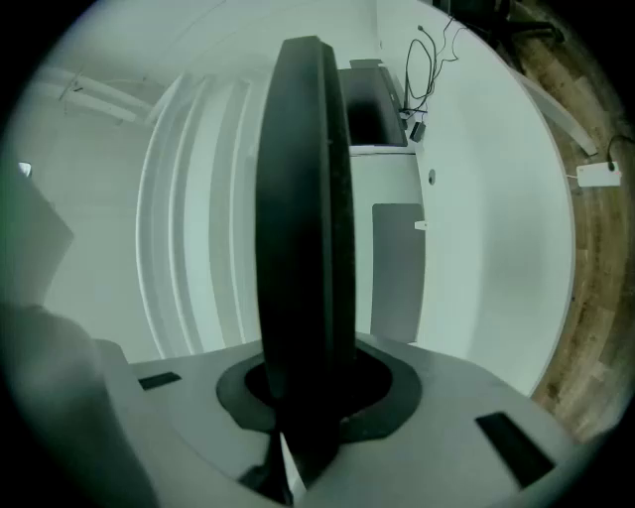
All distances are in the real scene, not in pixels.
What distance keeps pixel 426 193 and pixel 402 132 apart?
0.952 ft

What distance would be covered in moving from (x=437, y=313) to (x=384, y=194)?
74.5cm

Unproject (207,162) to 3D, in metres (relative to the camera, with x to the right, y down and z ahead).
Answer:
(-0.787, -0.669, 0.800)

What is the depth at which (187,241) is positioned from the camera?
29.96 inches

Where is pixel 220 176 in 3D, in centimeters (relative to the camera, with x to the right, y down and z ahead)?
(-70.7, -58.0, 87.5)

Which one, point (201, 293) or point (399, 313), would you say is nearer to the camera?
point (399, 313)

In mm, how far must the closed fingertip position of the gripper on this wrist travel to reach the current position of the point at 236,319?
1203

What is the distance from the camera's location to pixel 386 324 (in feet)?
2.223

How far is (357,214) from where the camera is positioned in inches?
36.99

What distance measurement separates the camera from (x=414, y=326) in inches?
25.45

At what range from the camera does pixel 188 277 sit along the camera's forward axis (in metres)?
0.788

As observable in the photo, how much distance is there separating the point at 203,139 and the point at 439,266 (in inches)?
62.02

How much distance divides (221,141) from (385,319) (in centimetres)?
157.2

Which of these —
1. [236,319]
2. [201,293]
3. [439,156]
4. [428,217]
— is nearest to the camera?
[439,156]

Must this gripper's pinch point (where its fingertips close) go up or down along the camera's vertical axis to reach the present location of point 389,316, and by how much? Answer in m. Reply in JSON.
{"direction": "down", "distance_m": 0.235}

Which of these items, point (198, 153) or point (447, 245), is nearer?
point (447, 245)

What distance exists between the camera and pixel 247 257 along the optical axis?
1029mm

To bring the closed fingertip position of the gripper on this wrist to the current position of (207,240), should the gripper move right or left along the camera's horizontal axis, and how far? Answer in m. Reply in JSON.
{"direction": "left", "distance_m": 0.749}

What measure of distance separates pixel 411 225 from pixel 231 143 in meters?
1.346

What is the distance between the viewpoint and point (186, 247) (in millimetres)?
761

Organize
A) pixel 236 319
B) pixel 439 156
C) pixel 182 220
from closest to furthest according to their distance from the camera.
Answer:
1. pixel 439 156
2. pixel 182 220
3. pixel 236 319

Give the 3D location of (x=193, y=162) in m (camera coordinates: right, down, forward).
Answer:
(-0.834, -0.631, 0.716)

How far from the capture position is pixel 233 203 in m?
0.900

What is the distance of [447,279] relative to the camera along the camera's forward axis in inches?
17.04

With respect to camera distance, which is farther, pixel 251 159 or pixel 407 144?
pixel 251 159

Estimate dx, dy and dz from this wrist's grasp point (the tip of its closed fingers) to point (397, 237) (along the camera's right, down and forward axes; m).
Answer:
(0.362, -0.145, 0.536)

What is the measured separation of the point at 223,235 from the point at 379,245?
39.46 inches
